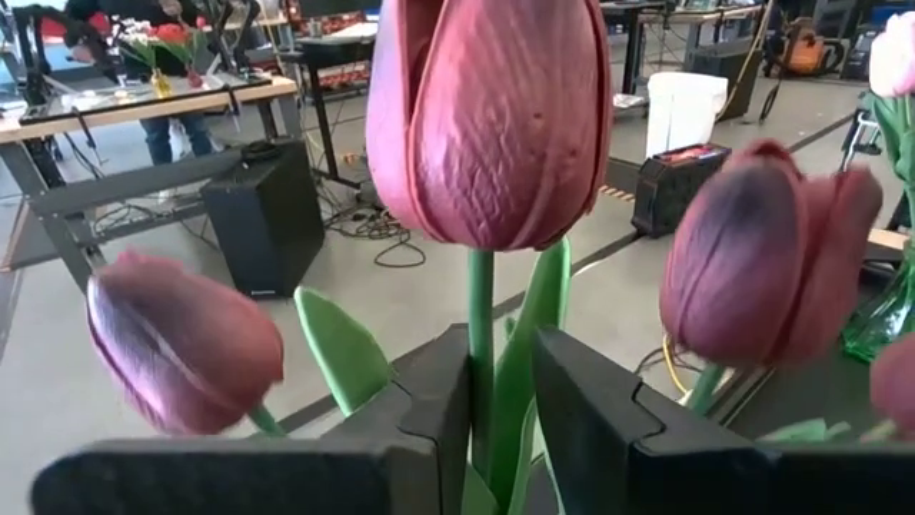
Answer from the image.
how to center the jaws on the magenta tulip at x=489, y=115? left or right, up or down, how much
left 0.5 cm, up 5.2 cm
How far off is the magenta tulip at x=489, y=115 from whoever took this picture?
roughly 7.7 cm
